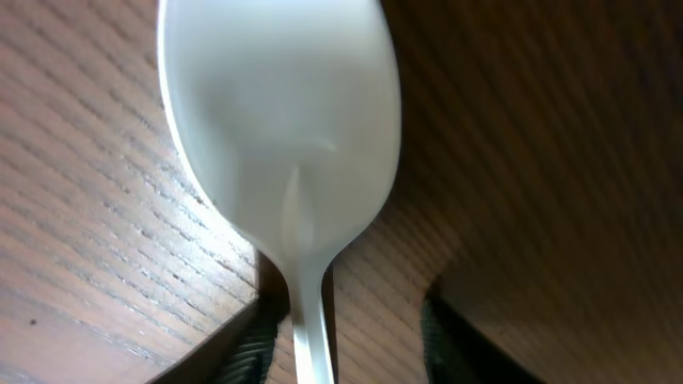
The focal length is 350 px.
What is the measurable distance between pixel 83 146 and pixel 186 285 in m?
0.042

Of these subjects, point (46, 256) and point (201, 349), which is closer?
point (201, 349)

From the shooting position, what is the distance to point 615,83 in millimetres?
64

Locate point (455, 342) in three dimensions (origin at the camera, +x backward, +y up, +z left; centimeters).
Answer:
(-6.6, -2.9, -2.1)

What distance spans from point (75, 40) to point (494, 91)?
0.253ft

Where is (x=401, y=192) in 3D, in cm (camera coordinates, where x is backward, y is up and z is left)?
(-7.7, 0.0, -1.3)

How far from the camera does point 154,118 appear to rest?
0.069 metres

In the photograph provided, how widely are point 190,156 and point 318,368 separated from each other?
0.245 ft

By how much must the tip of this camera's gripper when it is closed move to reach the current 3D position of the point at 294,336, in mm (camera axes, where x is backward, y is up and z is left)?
(-1, -6, 13)

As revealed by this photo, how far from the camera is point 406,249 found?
85 millimetres

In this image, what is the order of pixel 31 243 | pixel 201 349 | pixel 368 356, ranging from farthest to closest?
pixel 368 356
pixel 31 243
pixel 201 349

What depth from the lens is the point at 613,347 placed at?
0.106 metres

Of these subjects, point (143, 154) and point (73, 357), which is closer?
point (143, 154)

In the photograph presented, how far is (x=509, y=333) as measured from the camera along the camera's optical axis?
102mm

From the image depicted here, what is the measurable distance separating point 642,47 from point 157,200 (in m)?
0.101

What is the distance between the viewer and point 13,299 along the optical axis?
0.313 ft

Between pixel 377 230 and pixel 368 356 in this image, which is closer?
pixel 377 230

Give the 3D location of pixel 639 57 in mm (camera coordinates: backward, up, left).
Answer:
(-62, 25, -53)

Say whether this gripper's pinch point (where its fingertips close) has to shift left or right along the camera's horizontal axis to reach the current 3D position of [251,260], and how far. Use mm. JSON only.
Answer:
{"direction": "left", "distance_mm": 22}

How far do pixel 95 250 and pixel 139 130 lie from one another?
38 millimetres

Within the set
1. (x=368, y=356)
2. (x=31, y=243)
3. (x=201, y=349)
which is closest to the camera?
(x=201, y=349)

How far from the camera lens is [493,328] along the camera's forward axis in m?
0.101

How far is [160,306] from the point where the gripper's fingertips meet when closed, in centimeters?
5.0

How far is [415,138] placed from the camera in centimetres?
7.0

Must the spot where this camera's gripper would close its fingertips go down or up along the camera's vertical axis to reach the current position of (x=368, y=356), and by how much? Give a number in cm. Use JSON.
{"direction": "down", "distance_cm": 1.8}

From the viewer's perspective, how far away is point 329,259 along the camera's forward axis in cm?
7.9

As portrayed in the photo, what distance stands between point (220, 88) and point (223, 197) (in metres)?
0.021
